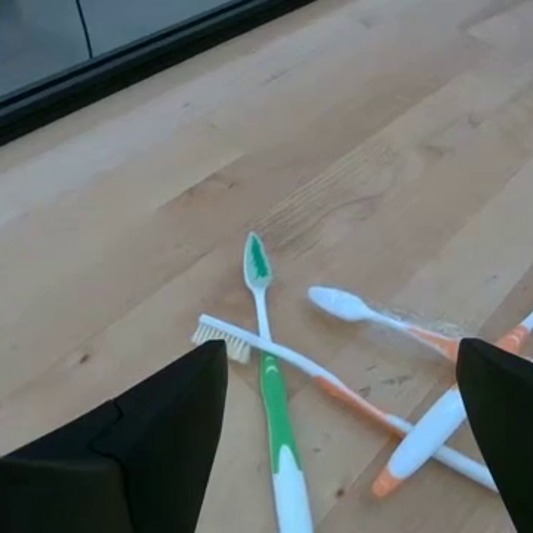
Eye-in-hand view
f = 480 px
Placing a thin print of this photo face down on a lightbox and looking down through the paper, which side would the white-and-orange toothbrush located at (437, 424) appear on: right or left?
Options: left | right
left
If sunlight bounced off a mirror at the green-and-white toothbrush located at (296, 510) and landed on the white-and-orange toothbrush located at (437, 424), which way in the frame would the reflected light travel, left or right?
Options: left | right
right
